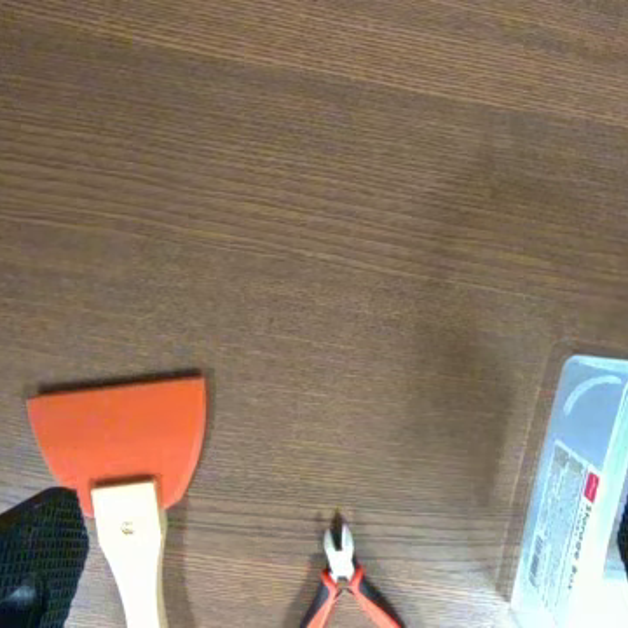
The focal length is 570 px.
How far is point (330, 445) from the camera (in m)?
0.330
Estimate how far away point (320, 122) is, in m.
0.320
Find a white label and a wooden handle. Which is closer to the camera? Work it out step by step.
White label: at (571, 478), depth ≈ 28.0 cm
Wooden handle: at (124, 503), depth ≈ 30.8 cm
Depths: 28.0 < 30.8
Closer: white label
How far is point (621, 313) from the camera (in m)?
0.335
